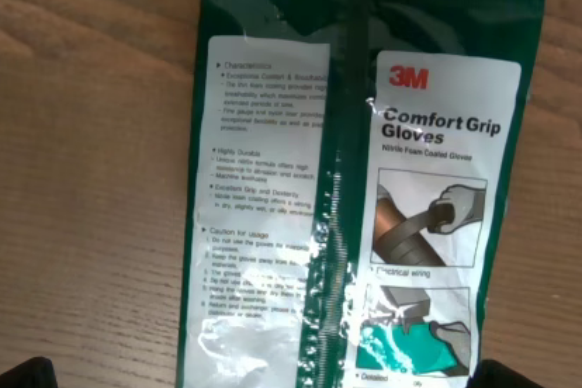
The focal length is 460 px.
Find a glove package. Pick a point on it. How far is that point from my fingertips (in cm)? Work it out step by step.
Where the fingertips would meet: at (253, 385), depth ≈ 9.5 cm
Glove package: at (364, 63), depth ≈ 18.0 cm
Forward = object depth - fingertip depth = 18.0 - 9.5 = 8.5 cm
Right of the fingertips ≈ 4.3 cm
Down from the fingertips ≈ -9.7 cm
Total distance = √(forward² + right² + down²) = √(8.5² + 4.3² + (-9.7)²) = 13.6 cm
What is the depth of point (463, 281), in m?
0.195
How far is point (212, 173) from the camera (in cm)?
19.1
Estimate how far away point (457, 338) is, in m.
0.194
